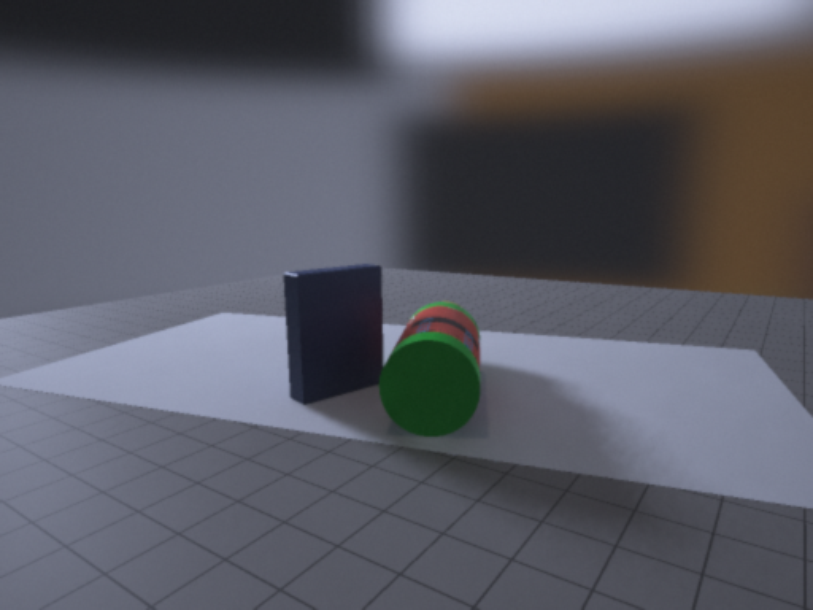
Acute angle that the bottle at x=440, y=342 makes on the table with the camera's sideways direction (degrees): 83°
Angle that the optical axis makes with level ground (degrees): 11°
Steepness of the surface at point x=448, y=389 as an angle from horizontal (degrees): 90°
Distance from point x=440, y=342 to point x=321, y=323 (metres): 0.074 metres
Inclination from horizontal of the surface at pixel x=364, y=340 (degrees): 90°
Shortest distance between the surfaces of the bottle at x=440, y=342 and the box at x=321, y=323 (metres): 0.010 metres
